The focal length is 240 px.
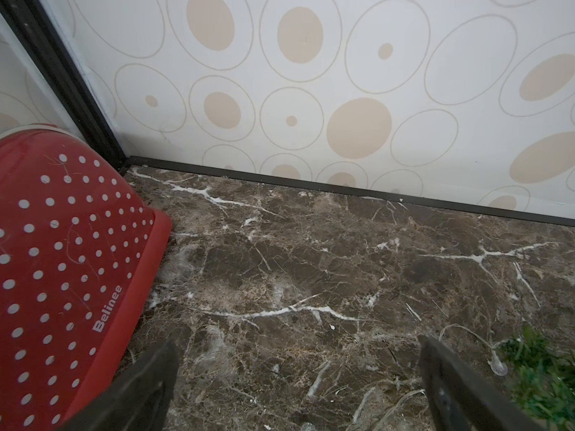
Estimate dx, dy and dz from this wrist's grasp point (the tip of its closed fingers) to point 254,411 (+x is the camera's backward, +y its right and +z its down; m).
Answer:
(-0.162, -0.038, 0.144)

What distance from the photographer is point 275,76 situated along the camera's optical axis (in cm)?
34.4

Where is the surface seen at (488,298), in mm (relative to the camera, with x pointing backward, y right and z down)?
(-347, 303, 116)

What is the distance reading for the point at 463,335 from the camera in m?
0.315

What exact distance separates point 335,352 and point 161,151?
0.437 meters

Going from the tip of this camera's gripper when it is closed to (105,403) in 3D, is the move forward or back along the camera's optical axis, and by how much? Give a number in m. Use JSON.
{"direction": "back", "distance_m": 0.036}

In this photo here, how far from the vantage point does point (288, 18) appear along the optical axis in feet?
0.954

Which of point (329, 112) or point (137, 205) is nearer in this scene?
point (137, 205)

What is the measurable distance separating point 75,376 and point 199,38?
36.8 centimetres

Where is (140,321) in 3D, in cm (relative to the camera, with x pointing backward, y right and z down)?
(-29.9, -17.6, 12.0)

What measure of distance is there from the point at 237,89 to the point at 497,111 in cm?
39.2

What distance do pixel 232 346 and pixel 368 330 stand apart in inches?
6.81

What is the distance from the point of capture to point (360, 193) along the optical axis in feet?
1.545

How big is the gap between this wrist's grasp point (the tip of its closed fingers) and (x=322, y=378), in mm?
225

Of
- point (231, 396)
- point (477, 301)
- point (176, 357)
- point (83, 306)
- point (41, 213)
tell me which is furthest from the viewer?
point (477, 301)

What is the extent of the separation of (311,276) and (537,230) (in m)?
0.446

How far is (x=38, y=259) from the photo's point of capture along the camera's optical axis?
0.632 feet

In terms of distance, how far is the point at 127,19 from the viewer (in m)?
0.311

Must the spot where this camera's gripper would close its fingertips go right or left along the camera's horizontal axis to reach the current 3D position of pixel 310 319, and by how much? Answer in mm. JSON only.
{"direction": "right", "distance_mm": 26}

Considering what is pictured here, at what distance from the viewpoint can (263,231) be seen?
383 millimetres

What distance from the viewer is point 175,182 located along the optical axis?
1.394ft

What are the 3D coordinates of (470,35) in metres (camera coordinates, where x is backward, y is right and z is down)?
(-0.282, 0.223, -0.205)

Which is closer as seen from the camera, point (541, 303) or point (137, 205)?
point (137, 205)

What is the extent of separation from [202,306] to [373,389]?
22.6cm

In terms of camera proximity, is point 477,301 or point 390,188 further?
point 390,188

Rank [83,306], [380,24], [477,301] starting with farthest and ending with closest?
[477,301] → [380,24] → [83,306]

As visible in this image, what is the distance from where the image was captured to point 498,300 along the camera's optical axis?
346mm
